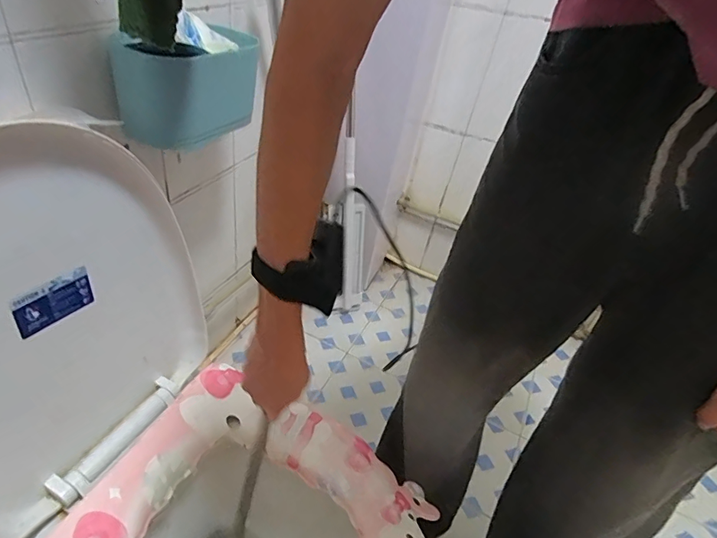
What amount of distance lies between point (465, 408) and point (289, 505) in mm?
309

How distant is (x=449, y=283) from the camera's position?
58.5 cm

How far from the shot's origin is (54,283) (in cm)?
42.6

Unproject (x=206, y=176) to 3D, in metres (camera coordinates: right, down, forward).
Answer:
(-0.323, -0.192, 0.905)

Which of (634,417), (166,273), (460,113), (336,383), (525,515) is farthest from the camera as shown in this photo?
(460,113)

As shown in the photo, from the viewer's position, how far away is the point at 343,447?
607 mm

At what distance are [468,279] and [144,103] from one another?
1.755 feet

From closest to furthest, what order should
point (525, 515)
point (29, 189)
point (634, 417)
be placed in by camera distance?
point (29, 189), point (634, 417), point (525, 515)

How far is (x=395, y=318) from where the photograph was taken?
144.8 cm

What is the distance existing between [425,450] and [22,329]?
589 mm

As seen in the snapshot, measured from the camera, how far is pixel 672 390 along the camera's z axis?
1.548ft

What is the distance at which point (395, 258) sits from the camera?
5.507 feet

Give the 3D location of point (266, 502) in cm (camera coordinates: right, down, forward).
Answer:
(-14.5, 36.9, 65.1)

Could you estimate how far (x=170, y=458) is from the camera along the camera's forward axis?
1.773ft

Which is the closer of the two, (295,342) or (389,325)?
(295,342)

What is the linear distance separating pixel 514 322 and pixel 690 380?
0.180m

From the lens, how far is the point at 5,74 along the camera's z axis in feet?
1.597

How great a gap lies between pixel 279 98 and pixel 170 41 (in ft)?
0.863

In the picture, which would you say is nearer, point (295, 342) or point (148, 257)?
point (295, 342)

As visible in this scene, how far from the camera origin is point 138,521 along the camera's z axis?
47.6cm

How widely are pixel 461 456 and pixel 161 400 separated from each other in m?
0.547

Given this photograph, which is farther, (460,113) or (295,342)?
(460,113)

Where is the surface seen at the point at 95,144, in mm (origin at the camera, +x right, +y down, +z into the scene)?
(-262, -123, 419)
